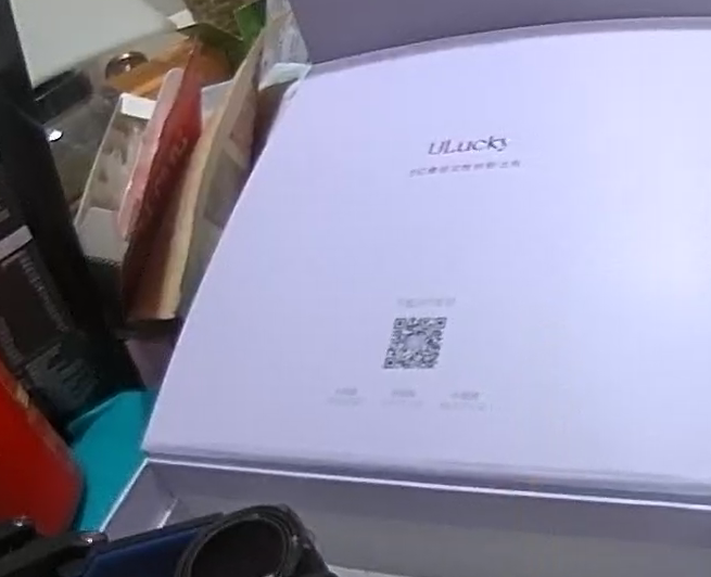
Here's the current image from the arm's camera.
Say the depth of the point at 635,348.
~178 mm

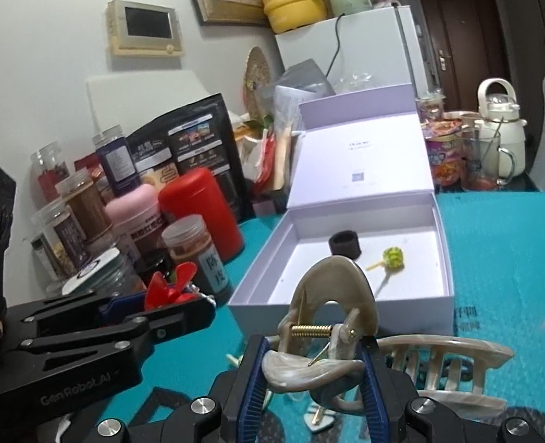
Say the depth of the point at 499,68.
~2714 mm

